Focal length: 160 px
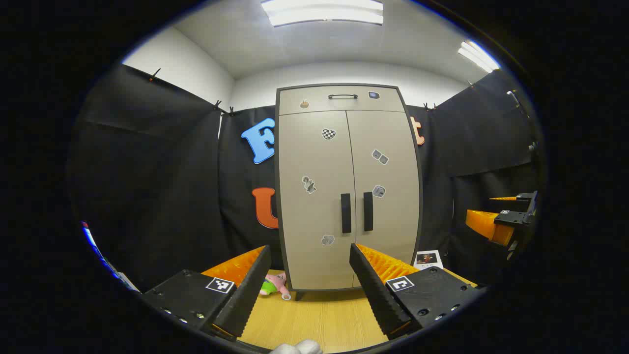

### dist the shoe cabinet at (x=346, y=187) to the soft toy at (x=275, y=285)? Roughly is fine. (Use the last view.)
The distance is about 61 cm.

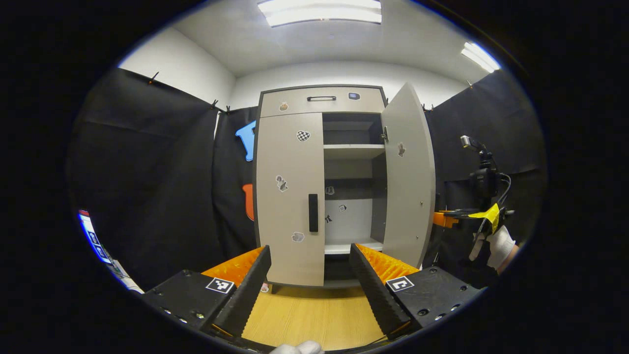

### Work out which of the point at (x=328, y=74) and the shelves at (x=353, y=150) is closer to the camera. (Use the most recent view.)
Closer: the shelves at (x=353, y=150)

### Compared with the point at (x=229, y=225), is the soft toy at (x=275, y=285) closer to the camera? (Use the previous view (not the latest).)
Yes

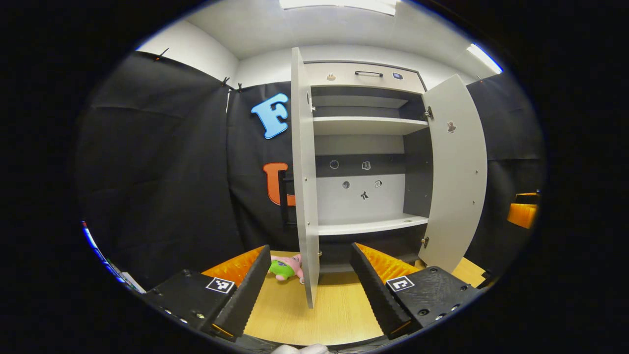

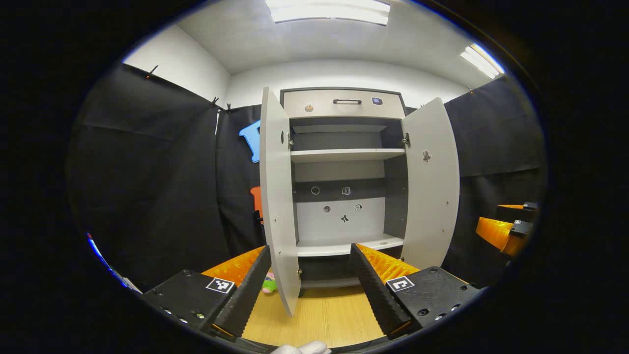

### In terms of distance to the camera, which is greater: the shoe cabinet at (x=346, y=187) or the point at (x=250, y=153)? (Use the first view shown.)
The point at (x=250, y=153), it's more distant.

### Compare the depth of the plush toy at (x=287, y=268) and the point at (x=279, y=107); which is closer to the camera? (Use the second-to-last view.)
The plush toy at (x=287, y=268) is closer.

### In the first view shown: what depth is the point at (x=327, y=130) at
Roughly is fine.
Close to 52 cm.

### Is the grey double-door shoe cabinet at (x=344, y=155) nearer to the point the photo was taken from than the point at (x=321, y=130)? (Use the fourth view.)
Yes

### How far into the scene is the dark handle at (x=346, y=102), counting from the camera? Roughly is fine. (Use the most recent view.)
Close to 48 cm.

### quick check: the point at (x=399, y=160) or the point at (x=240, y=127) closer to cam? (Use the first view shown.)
Closer: the point at (x=399, y=160)

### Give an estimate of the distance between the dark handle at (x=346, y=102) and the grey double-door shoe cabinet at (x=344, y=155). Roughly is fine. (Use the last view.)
22 cm or so.

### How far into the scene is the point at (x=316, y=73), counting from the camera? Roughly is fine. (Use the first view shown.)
It's roughly 142 cm from the lens.

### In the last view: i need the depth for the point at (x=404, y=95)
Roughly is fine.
About 119 cm.

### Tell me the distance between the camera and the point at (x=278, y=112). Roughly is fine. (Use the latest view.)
37 cm or so.

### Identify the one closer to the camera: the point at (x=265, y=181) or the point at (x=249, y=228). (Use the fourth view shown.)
The point at (x=265, y=181) is in front.

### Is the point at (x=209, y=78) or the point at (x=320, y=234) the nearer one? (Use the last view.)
Closer: the point at (x=320, y=234)

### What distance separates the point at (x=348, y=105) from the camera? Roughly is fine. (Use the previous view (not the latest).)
About 62 cm.

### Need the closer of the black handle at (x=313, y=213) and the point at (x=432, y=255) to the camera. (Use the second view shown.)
The black handle at (x=313, y=213) is closer to the camera.

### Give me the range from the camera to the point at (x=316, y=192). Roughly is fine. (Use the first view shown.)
Approximately 51 cm.

